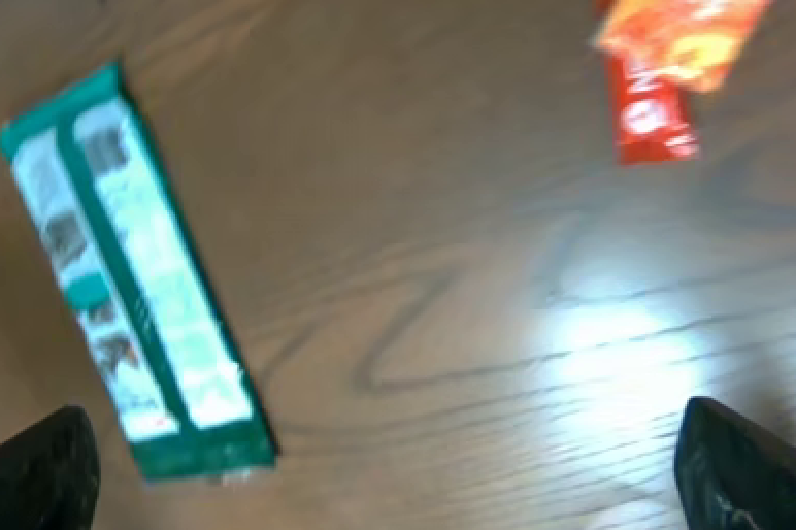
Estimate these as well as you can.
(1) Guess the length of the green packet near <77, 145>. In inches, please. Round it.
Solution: Around 12 inches.
